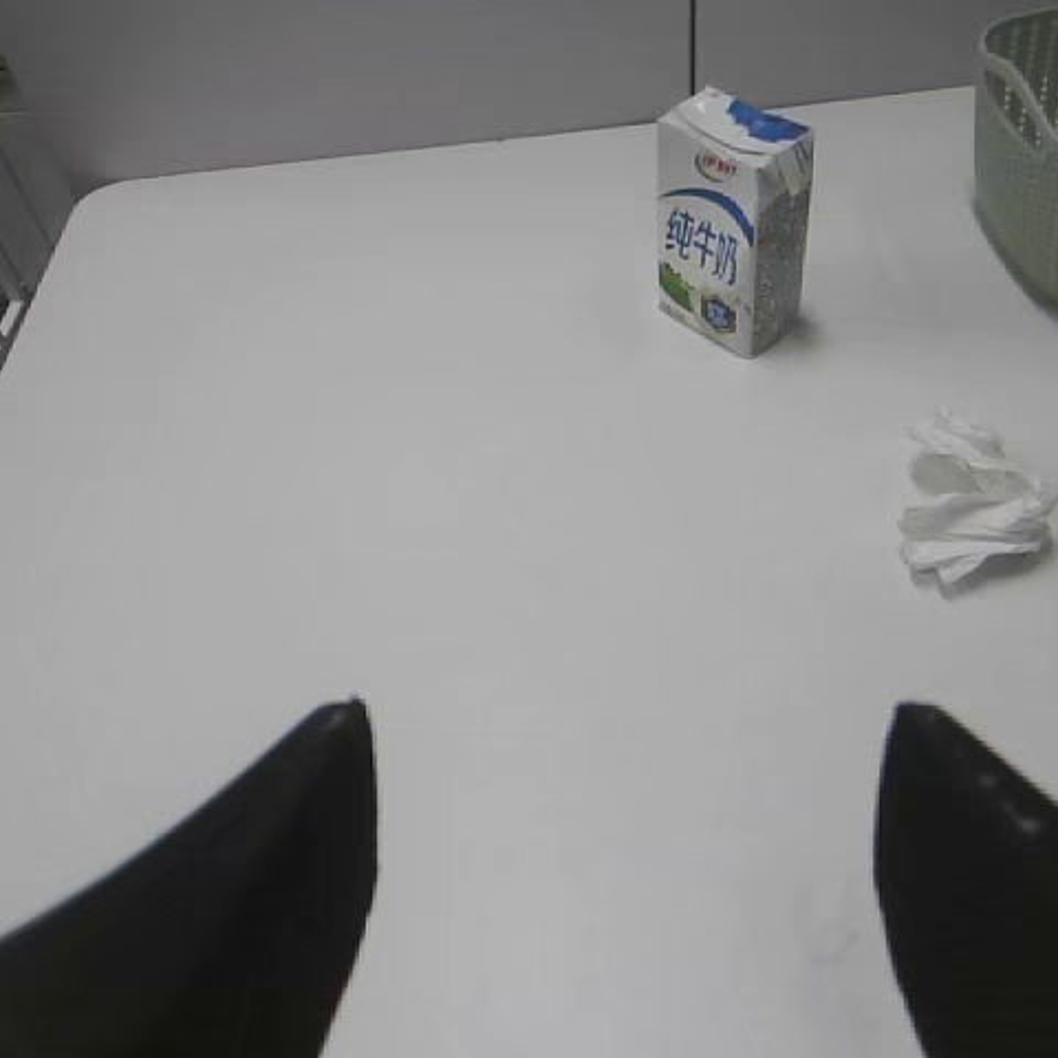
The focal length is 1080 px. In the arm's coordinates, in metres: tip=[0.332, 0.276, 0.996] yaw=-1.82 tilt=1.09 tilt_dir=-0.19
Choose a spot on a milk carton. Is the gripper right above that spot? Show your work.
Milk carton: at (735, 164)
Where the gripper would land: below the picture
Error right in the picture: about 0.035 m
Error up in the picture: about 0.341 m
Picture right, in the arm's axes = (cos(yaw), sin(yaw)) = (cos(-1.82), sin(-1.82)) = (-0.247, -0.969)
Picture up, in the arm's axes = (-sin(yaw), cos(yaw)) = (0.969, -0.247)
Move = error right * picture right + error up * picture up = 0.035 * (-0.247, -0.969) + 0.341 * (0.969, -0.247) = (0.322, -0.118) m
New position = tip + move = (0.332, 0.276) + (0.322, -0.118) = (0.654, 0.158) m
Distance to move = sqrt(0.322^2 + (-0.118)^2) = 0.343 m
Lined up (within 0.02 m)? 0.343 >= 0.02, so no
